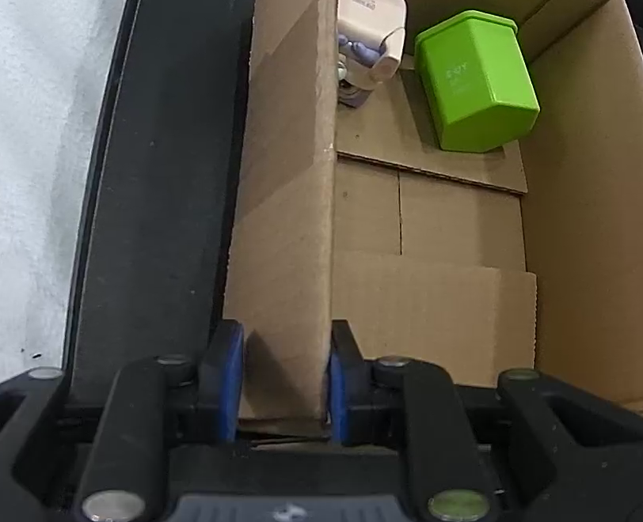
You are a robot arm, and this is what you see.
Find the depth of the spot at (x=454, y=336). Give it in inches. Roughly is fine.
10
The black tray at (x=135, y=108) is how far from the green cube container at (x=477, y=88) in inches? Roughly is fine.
6
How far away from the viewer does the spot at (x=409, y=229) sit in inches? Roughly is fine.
10
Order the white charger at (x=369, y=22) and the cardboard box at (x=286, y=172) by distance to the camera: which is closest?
cardboard box
